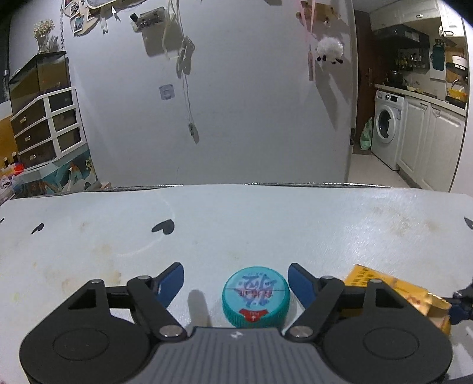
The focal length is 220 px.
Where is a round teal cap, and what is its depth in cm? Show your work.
Position in the image: (256, 295)
Edge pixels: (221, 297), (290, 296)
Span in the image = √((290 − 221)² + (297 − 296)²) = 69 px
True span ≈ 4.7 cm
Distance from the camera = focal length × true span ÷ span in the image = 220 × 4.7 ÷ 69 = 15.0 cm
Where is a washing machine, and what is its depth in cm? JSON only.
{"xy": [386, 127], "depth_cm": 189.2}
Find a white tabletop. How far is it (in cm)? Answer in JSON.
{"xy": [266, 224], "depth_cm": 22.9}
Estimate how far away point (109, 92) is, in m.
0.697
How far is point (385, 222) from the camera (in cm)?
21.1
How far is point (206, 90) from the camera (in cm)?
68.0
